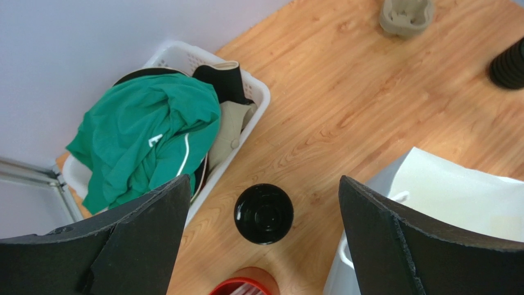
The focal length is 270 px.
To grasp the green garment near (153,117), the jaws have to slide left.
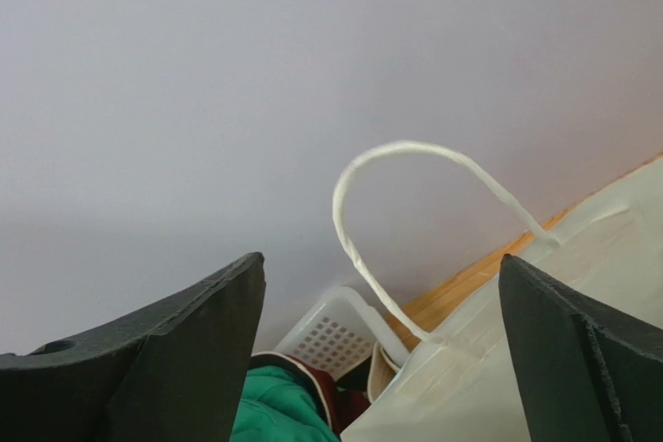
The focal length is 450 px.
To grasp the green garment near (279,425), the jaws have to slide left.
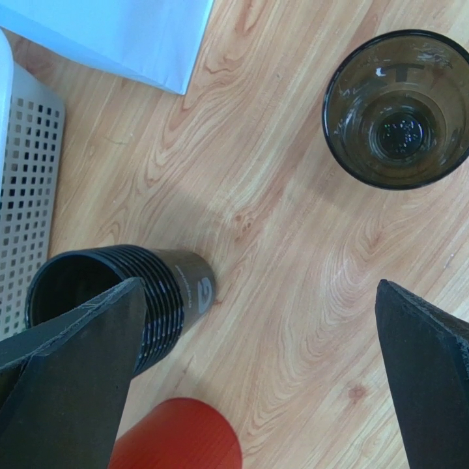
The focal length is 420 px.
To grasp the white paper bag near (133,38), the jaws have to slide left.
